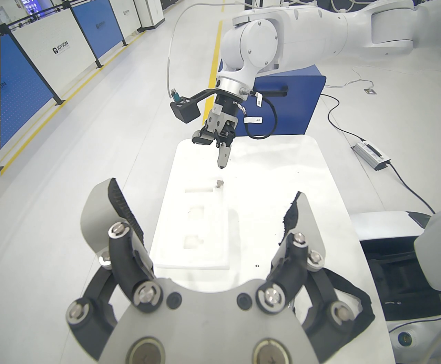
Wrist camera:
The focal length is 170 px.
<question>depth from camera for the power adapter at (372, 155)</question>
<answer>about 49.6 inches</answer>
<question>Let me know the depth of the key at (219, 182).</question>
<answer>about 22.2 inches</answer>
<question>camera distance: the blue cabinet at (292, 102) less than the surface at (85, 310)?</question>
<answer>no</answer>
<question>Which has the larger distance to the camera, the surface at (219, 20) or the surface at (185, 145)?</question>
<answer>the surface at (219, 20)</answer>
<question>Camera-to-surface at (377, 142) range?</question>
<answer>about 55.9 inches</answer>
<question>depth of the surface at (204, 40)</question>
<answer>about 135.4 inches</answer>
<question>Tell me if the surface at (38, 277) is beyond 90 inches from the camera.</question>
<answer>no</answer>
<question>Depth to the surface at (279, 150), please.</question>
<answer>about 26.3 inches</answer>
